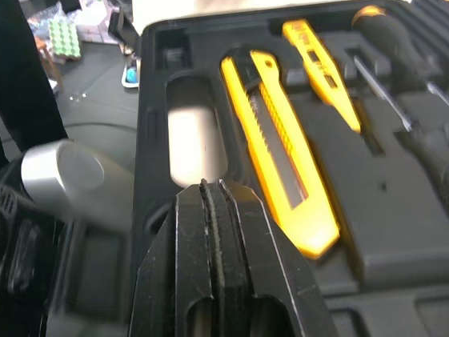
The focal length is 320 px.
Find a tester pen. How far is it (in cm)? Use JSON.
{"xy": [323, 66], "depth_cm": 18.4}
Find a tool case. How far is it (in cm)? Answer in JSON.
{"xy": [402, 230], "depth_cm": 11.4}
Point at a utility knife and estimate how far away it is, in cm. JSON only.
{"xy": [277, 146], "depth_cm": 14.8}
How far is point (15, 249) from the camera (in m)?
0.212
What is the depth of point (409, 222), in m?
0.116
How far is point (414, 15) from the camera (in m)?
0.206
